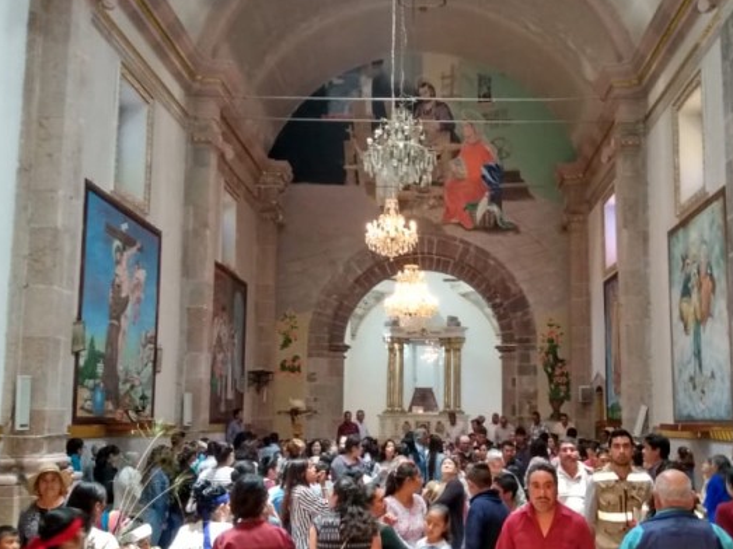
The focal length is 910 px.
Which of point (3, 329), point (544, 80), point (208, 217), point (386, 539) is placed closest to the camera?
point (386, 539)

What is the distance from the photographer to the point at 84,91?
9848 millimetres

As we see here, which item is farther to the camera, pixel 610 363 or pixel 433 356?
pixel 433 356

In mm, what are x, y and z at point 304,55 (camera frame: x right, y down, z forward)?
(-1285, -4630, 19428)

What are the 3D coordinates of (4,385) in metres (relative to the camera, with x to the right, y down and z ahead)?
(-3.41, 1.06, 8.81)

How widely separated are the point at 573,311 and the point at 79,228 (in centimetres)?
1267

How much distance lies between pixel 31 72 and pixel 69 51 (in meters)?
0.43

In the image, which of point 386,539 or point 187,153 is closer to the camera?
point 386,539

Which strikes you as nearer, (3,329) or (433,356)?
(3,329)

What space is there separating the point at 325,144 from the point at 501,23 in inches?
204

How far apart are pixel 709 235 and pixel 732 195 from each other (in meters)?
1.26

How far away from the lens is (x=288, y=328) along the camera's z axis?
20.9 metres

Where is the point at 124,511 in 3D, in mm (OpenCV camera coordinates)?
(-1471, 1448, 5604)

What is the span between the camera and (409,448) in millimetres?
12500

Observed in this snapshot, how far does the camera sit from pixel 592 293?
63.0 feet

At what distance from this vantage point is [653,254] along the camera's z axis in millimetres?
13514

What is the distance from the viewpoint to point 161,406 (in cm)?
1316

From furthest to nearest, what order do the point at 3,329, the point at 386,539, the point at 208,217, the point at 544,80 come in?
the point at 544,80
the point at 208,217
the point at 3,329
the point at 386,539

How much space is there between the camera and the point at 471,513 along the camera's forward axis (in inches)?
213

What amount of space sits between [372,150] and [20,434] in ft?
20.5

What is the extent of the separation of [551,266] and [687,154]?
345 inches

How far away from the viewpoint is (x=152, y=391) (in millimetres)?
12557

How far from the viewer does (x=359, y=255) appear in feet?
69.3
